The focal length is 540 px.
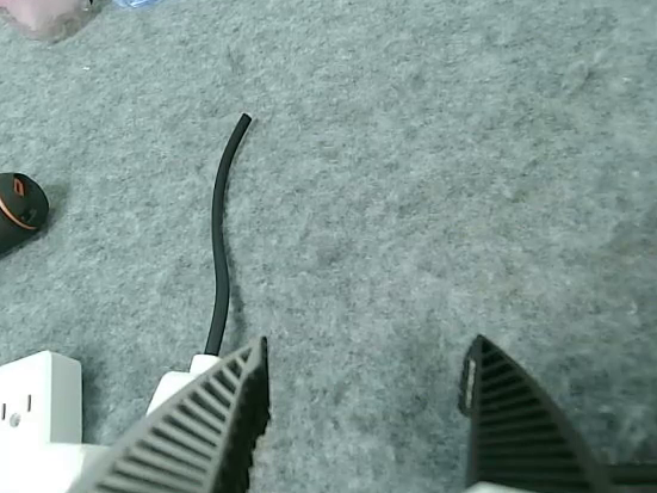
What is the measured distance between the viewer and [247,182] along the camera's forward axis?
25.1 cm

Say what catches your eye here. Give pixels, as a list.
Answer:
- short black cable (219, 229)
- orange ring (0, 202)

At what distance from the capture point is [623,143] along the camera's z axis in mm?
195

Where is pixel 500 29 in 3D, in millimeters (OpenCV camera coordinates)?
(77, -97, 245)

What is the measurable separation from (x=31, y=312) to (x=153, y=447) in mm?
201

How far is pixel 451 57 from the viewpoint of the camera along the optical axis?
24.6cm

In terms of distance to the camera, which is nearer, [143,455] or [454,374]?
[143,455]

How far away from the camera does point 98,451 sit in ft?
0.578

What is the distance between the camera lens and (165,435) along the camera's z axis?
9.2 centimetres

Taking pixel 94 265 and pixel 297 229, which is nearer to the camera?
pixel 297 229

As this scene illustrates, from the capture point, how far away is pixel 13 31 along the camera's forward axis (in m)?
0.426

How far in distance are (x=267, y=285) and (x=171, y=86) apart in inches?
6.26

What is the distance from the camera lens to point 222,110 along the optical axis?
0.935 feet

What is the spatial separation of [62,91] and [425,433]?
31.8 cm

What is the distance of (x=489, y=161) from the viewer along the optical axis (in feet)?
0.692

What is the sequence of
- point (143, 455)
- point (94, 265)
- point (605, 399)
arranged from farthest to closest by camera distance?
point (94, 265)
point (605, 399)
point (143, 455)

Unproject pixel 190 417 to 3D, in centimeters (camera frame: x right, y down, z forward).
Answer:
(-2.5, 3.1, 9.6)
